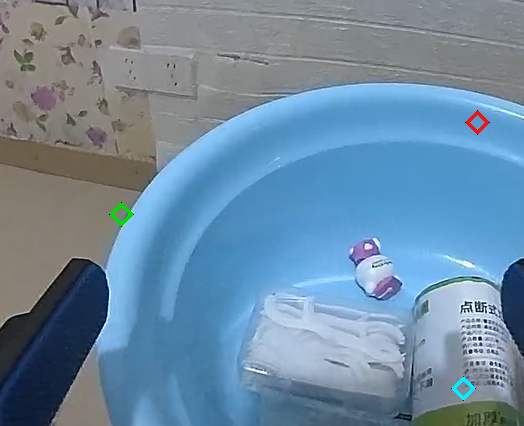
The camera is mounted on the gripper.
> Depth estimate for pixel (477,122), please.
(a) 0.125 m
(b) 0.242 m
(b) 0.242 m
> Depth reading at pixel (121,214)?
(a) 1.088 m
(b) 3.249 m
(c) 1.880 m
(a) 1.088 m
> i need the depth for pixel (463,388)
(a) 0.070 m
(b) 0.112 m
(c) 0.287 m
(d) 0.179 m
(d) 0.179 m
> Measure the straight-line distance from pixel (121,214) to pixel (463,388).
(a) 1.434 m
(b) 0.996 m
(b) 0.996 m
